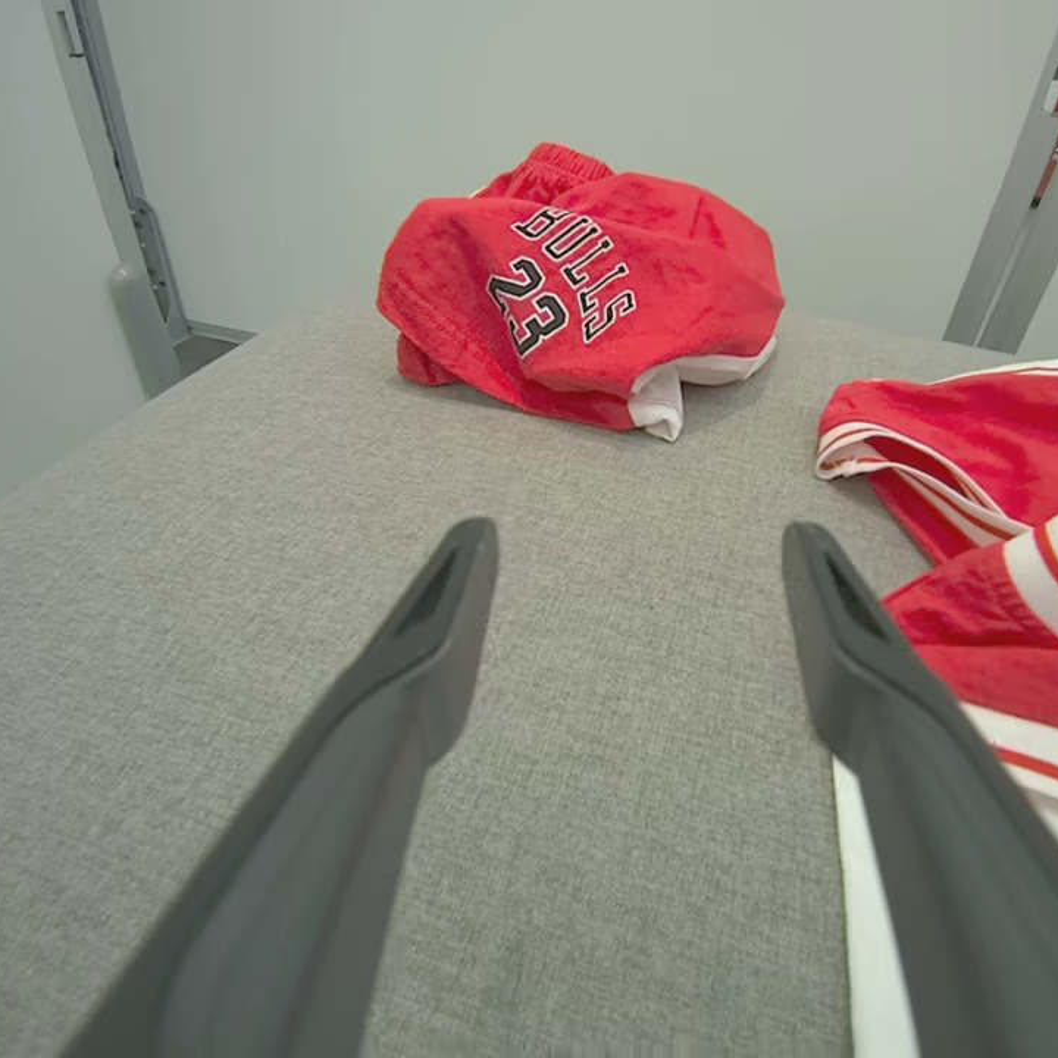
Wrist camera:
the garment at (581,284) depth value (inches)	11.7
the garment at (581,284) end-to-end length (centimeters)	17.0
